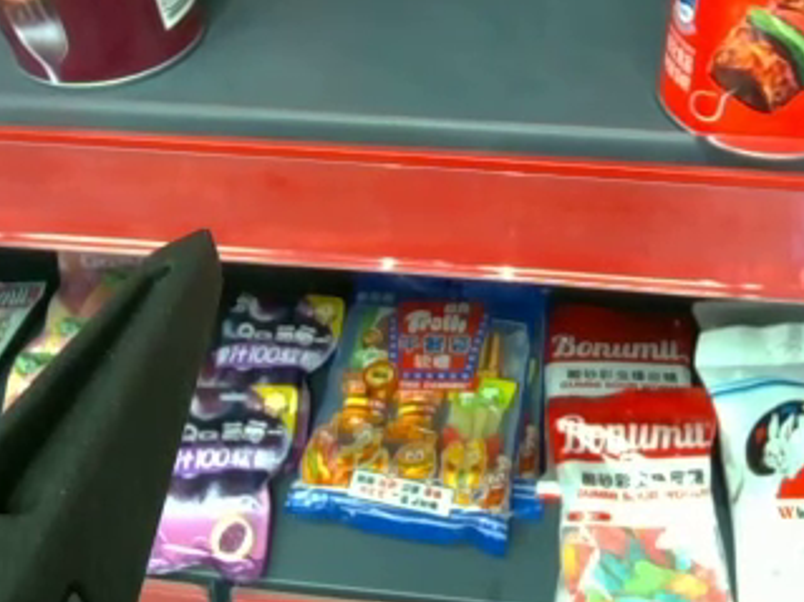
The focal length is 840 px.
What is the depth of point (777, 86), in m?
0.227
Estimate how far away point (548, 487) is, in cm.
59.8
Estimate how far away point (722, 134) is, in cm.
24.5
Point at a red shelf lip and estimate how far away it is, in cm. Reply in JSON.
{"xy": [510, 200], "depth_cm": 25.1}
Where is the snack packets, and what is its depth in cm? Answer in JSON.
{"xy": [432, 426], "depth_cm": 61.1}
